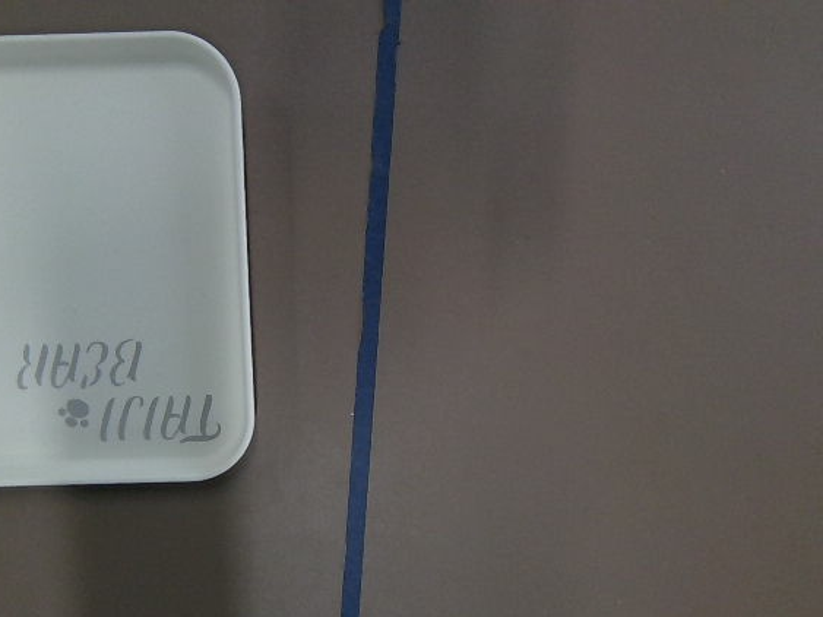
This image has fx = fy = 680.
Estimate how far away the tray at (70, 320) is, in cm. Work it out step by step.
Real size ≈ 22.8 cm
Edge pixels: (60, 36), (71, 483)
Size in the image = √((71 − 60)² + (483 − 36)²) = 447 px
Distance from the camera = focal length × real size ÷ size in the image = 680 × 22.8 ÷ 447 = 34.7 cm
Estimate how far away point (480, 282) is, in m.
0.36
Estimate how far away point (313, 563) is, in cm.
37.3
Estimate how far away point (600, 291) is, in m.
0.36
